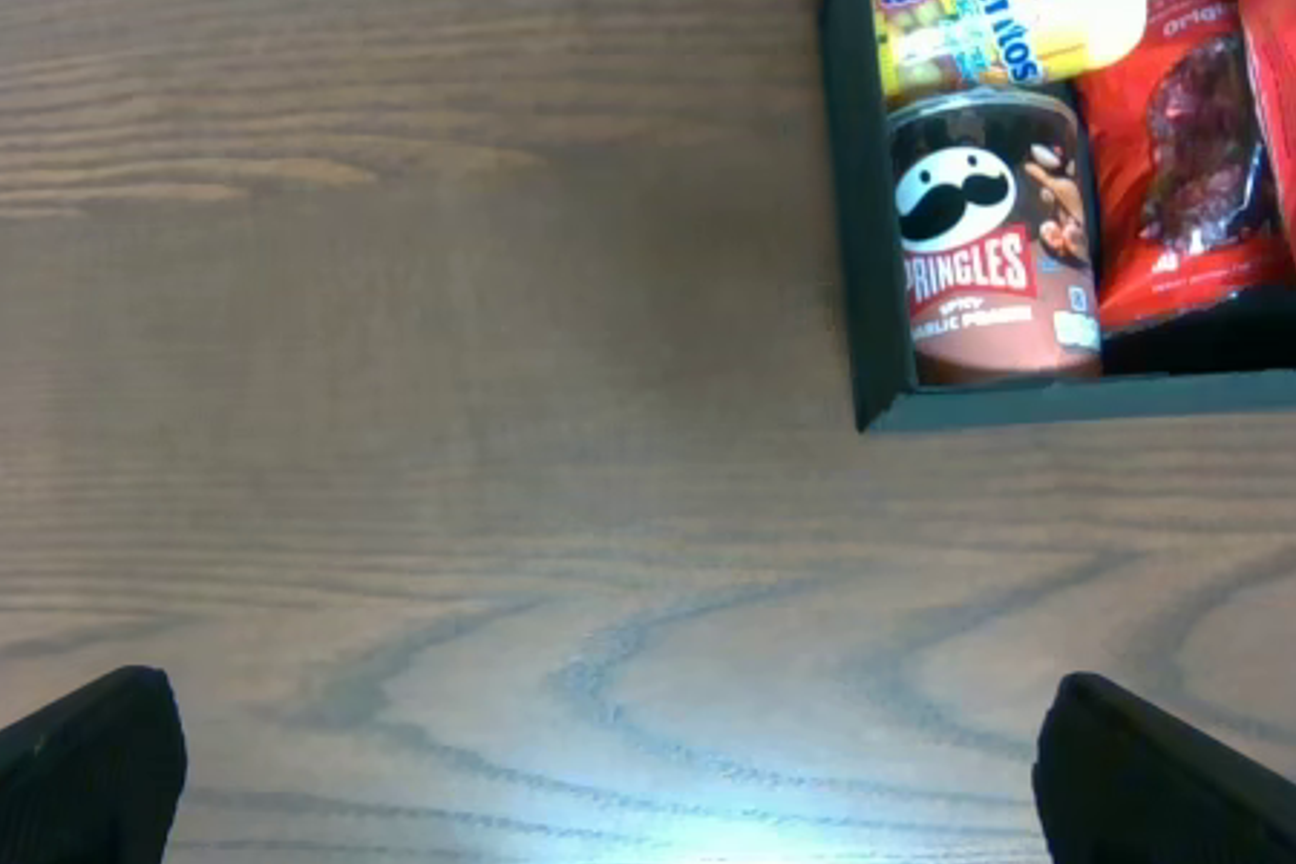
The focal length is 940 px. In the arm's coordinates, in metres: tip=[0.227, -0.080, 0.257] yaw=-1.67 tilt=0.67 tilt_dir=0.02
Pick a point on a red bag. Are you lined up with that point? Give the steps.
Red bag: at (1199, 249)
Spot straight below the gripper: (662, 624)
Offset right in the picture ≈ 0.188 m
Offset up in the picture ≈ 0.128 m
Picture right, in the arm's axes = (cos(yaw), sin(yaw)) = (cos(-1.67), sin(-1.67)) = (-0.099, -0.995)
Picture up, in the arm's axes = (-sin(yaw), cos(yaw)) = (0.995, -0.099)
Move = offset right × picture right + offset up × picture up = 0.188 × (-0.099, -0.995) + 0.128 × (0.995, -0.099) = (0.109, -0.200) m
Goal = tip + move = (0.227, -0.080) + (0.109, -0.200) = (0.336, -0.280) m
Distance to move = √(0.109² + (-0.200)²) = 0.228 m
Lined up (within 0.02 m)? 0.228 ≥ 0.02, so no
